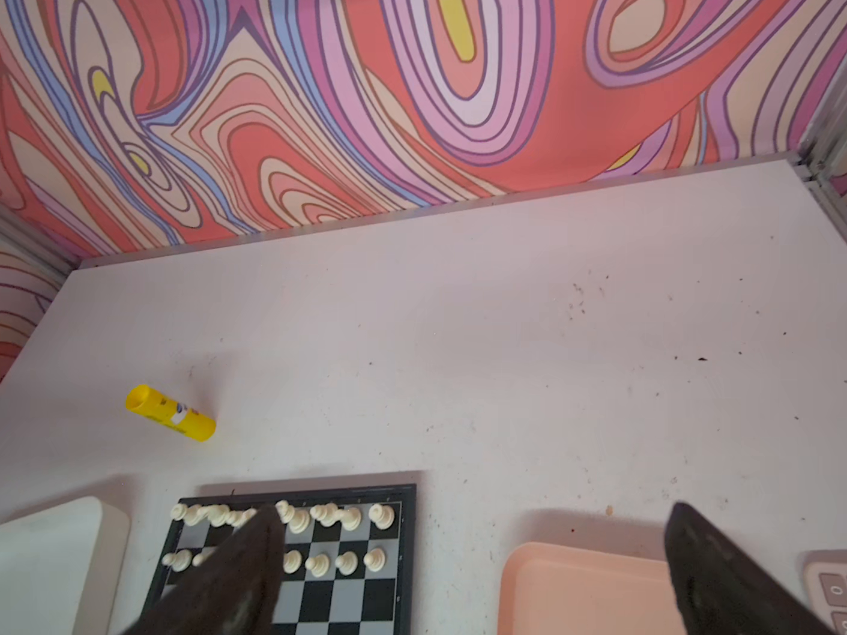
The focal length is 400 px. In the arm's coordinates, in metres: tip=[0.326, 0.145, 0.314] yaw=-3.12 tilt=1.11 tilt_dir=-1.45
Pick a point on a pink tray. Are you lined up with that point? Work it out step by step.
Pink tray: at (584, 604)
Going straight down, the gripper lands at: (538, 586)
Gap right in the image ≈ 0.036 m
Gap up in the image ≈ -0.012 m
Image right, in the arm's axes = (cos(yaw), sin(yaw)) = (cos(-3.12), sin(-3.12)) = (-1.000, -0.022)
Image up, in the arm's axes = (-sin(yaw), cos(yaw)) = (0.022, -1.000)
Move = gap right · image right + gap up · image up = 0.036 · (-1.000, -0.022) + (-0.012) · (0.022, -1.000) = (-0.036, 0.011) m
New position = tip + move = (0.326, 0.145) + (-0.036, 0.011) = (0.290, 0.156) m
Length of the move = √((-0.036)² + 0.011²) = 0.038 m
Lined up (within 0.02 m)? 0.038 ≥ 0.02, so no
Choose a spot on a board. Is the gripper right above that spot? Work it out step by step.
Board: at (341, 616)
Going straight down, the gripper lands at: (538, 586)
Gap right in the image ≈ -0.161 m
Gap up in the image ≈ -0.018 m
Image right, in the arm's axes = (cos(yaw), sin(yaw)) = (cos(-3.12), sin(-3.12)) = (-1.000, -0.022)
Image up, in the arm's axes = (-sin(yaw), cos(yaw)) = (0.022, -1.000)
Move = gap right · image right + gap up · image up = -0.161 · (-1.000, -0.022) + (-0.018) · (0.022, -1.000) = (0.161, 0.022) m
New position = tip + move = (0.326, 0.145) + (0.161, 0.022) = (0.487, 0.167) m
Length of the move = √(0.161² + 0.022²) = 0.162 m
Lined up (within 0.02 m)? 0.162 ≥ 0.02, so no
